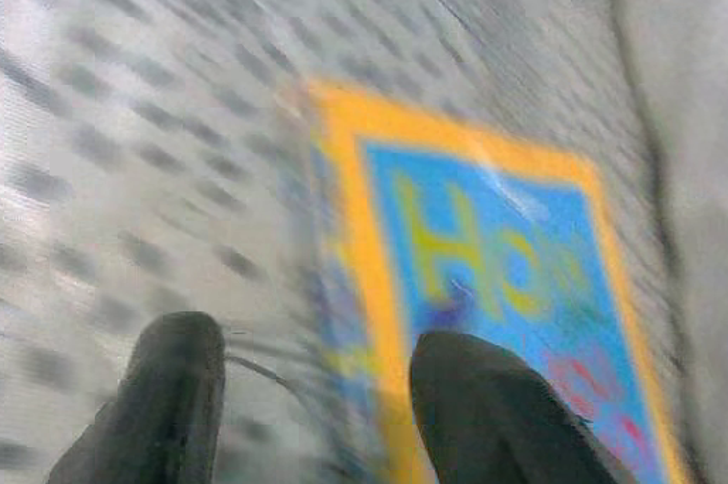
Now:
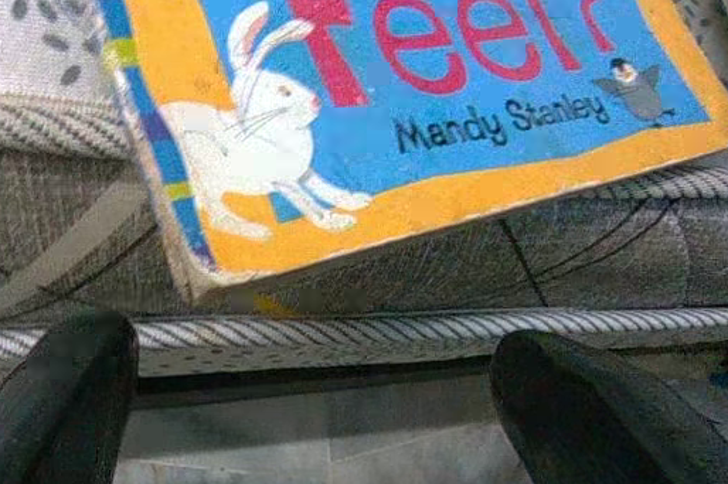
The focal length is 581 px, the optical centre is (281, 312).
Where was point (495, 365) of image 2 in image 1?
on the gripper
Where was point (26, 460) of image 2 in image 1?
on the gripper
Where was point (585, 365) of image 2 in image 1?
on the gripper
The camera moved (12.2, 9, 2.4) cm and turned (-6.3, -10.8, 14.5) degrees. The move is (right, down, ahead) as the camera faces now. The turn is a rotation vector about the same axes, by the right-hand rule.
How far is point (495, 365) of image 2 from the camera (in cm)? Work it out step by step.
In image 1: it moves with the camera, so can't triangulate
Estimated depth ≈ 10.4 cm
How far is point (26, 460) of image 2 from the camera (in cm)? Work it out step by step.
In image 1: it moves with the camera, so can't triangulate
Estimated depth ≈ 6.2 cm
